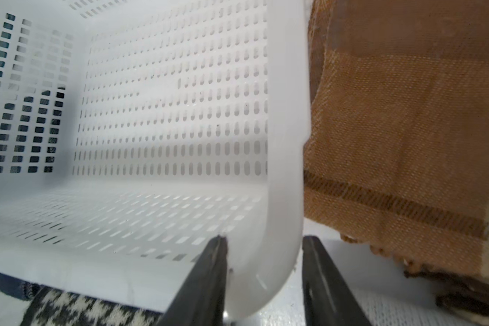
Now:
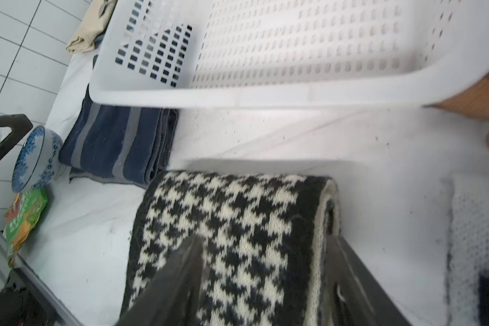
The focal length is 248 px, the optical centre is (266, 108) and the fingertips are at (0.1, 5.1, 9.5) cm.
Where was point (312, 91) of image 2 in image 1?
[131, 287]
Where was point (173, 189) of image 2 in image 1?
[50, 321]
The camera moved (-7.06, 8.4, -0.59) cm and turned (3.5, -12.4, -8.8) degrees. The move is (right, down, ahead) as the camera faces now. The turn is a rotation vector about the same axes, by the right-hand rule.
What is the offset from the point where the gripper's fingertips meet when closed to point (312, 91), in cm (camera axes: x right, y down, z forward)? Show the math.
Same point in image 1: (131, 287)
Lens distortion: small
Corrected for the turn = (131, 287) rotated by (-3.5, 12.4, 8.8) degrees = (165, 274)
Shift in y = 274 − 91 = 183 px
Pixels from centre = 274 − 108 = 166 px
Depth = (focal length × move down − pixels from centre × move ahead) / shift = (248 × 8.4 − 166 × (-0.59)) / 183 = (2083.2 − (-97.94)) / 183 = 2181.14 / 183 = 11.9 cm
Right of the camera = (x − centre x) × depth / focal length = (312 − 266) × 11.9 / 248 = 2.2 cm
Down from the camera = (y − centre y) × depth / focal length = (91 − 108) × 11.9 / 248 = -0.8 cm
From the fingertips = (right, down, depth) − fingertips = (2.2, -0.8, 11.9) − (0.1, 5.1, 9.5) = (2.1, -5.9, 2.4) cm
Between the fingers? no
